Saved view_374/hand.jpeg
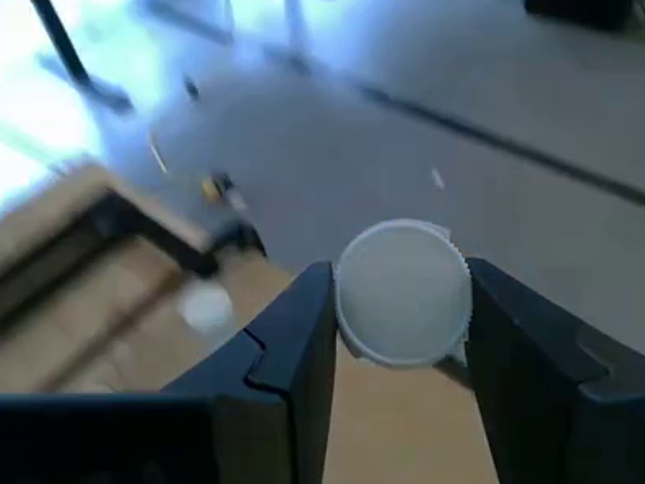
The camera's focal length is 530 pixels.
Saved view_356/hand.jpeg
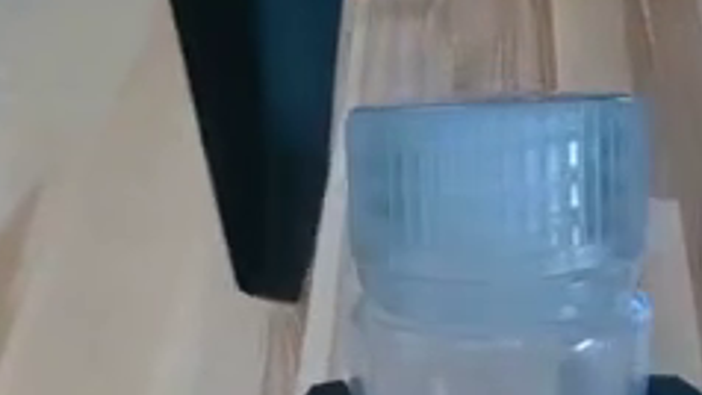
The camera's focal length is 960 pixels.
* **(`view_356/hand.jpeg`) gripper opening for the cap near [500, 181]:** 2 cm
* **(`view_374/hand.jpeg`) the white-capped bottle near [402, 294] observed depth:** 9 cm
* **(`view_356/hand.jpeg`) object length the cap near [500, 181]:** 3 cm
